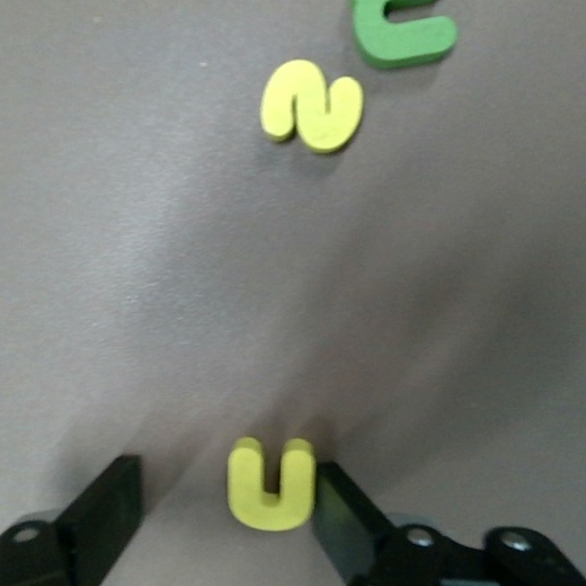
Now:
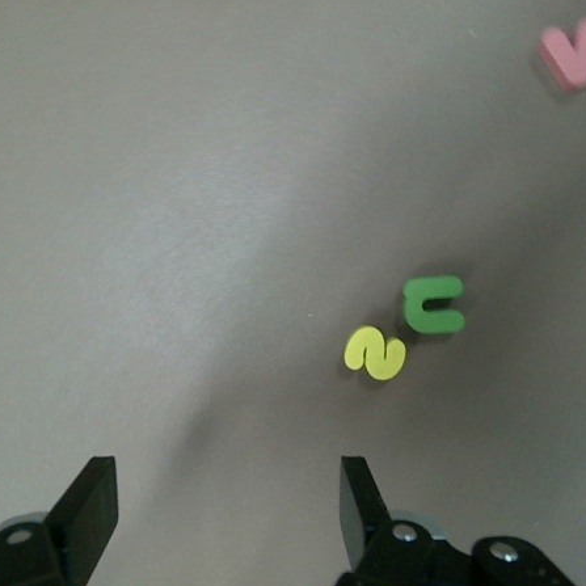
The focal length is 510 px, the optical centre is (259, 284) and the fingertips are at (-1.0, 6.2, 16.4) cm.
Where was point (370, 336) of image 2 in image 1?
[300, 74]
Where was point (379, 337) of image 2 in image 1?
[315, 75]
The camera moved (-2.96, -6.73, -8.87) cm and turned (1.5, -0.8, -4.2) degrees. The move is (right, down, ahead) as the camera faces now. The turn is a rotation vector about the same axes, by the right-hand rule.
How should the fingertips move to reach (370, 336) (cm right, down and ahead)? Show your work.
Same point in image 1: (300, 74)
Lens distortion: small
Corrected for the turn = (300, 74) rotated by (-1.5, 0.8, 4.2) degrees = (321, 93)
Shift in y = 93 - 336 = -243 px
Pixels from centre = 93 - 284 = -191 px
Depth = (focal length * move down - pixels from centre * move ahead) / shift = (510 * (-6.73) - (-191) * (-8.87)) / (-243) = (-3432.3 - 1694.17) / (-243) = -5126.47 / (-243) = 21.1 cm
Right of the camera = (x - centre x) * depth / focal length = (370 - 259) * 21.1 / 510 = 4.6 cm
Down from the camera = (y - centre y) * depth / focal length = (336 - 284) * 21.1 / 510 = 2.2 cm
Offset = (right, down, depth) - fingertips = (4.6, 2.2, 21.1) - (-1.0, 6.2, 16.4) = (5.6, -4.0, 4.7) cm
Would closing now pinch that exact spot? no
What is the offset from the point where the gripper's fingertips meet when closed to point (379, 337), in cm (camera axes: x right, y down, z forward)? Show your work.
Same point in image 1: (315, 75)
Lens distortion: small
Corrected for the turn = (315, 75) rotated by (-1.5, 0.8, 4.2) degrees = (336, 95)
Shift in y = 95 - 337 = -242 px
Pixels from centre = 95 - 284 = -189 px
Depth = (focal length * move down - pixels from centre * move ahead) / shift = (510 * (-6.73) - (-189) * (-8.87)) / (-242) = (-3432.3 - 1676.43) / (-242) = -5108.73 / (-242) = 21.1 cm
Right of the camera = (x - centre x) * depth / focal length = (379 - 259) * 21.1 / 510 = 5.0 cm
Down from the camera = (y - centre y) * depth / focal length = (337 - 284) * 21.1 / 510 = 2.2 cm
Offset = (right, down, depth) - fingertips = (5.0, 2.2, 21.1) - (-1.0, 6.2, 16.4) = (6.0, -4.0, 4.7) cm
Would closing now pinch that exact spot? no
